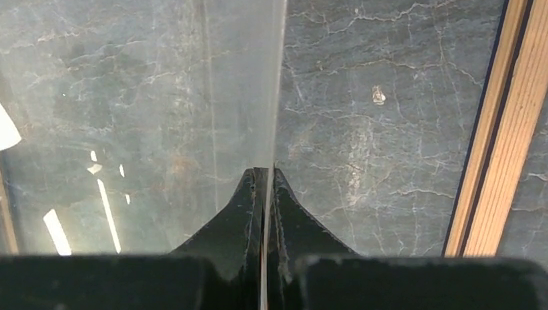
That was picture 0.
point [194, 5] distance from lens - 22.4 centimetres
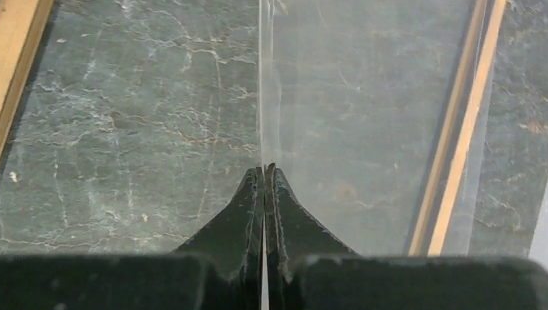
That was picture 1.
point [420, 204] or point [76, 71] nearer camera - point [76, 71]
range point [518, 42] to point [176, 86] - 33.1 centimetres
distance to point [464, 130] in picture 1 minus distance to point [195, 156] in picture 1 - 11.2 centimetres
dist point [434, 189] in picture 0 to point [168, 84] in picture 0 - 16.1 centimetres
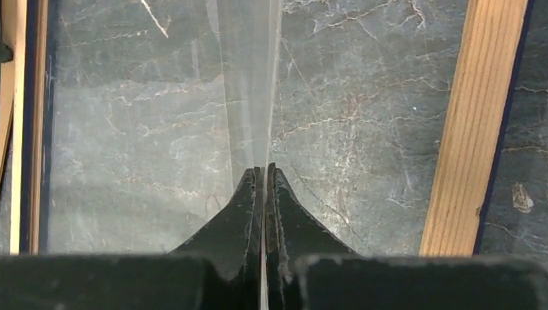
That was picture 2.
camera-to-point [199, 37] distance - 23.9 centimetres
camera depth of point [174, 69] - 25.4 centimetres
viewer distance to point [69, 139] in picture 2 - 32.9 centimetres
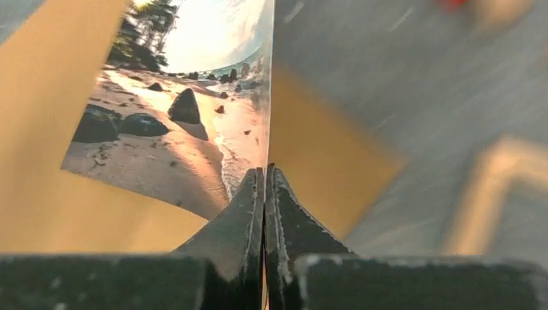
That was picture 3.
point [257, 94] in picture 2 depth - 22.1 centimetres
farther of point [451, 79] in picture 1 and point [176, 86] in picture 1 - point [451, 79] in picture 1
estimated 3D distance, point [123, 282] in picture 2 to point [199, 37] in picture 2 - 22.1 centimetres
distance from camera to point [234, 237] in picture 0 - 8.6 centimetres
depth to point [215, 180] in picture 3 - 36.9 centimetres
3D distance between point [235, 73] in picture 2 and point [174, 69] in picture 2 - 4.7 centimetres
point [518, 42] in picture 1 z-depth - 40.2 centimetres
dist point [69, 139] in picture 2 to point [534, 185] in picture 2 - 30.5 centimetres
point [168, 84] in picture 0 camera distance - 24.8 centimetres
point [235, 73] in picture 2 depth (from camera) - 22.7 centimetres
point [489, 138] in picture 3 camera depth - 33.7 centimetres
